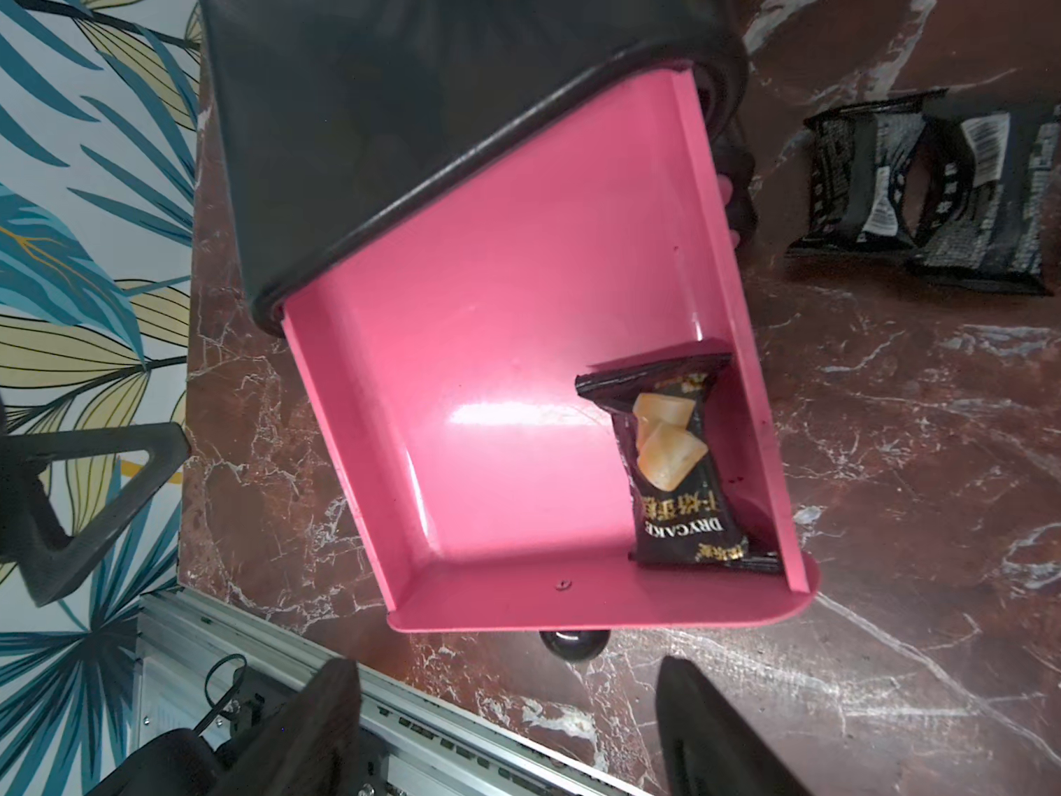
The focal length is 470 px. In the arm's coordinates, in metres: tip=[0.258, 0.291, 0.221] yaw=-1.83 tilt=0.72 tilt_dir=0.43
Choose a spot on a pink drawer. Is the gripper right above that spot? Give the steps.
Pink drawer: at (498, 364)
Going straight down, the gripper lands at: (634, 571)
Error right in the image ≈ -0.053 m
Error up in the image ≈ 0.078 m
Image right, in the arm's axes = (cos(yaw), sin(yaw)) = (cos(-1.83), sin(-1.83)) = (-0.256, -0.967)
Image up, in the arm's axes = (-sin(yaw), cos(yaw)) = (0.967, -0.256)
Move = error right * image right + error up * image up = -0.053 * (-0.256, -0.967) + 0.078 * (0.967, -0.256) = (0.089, 0.031) m
Goal = tip + move = (0.258, 0.291) + (0.089, 0.031) = (0.347, 0.322) m
Length of the move = sqrt(0.089^2 + 0.031^2) = 0.094 m
Lined up (within 0.02 m)? 0.094 >= 0.02, so no
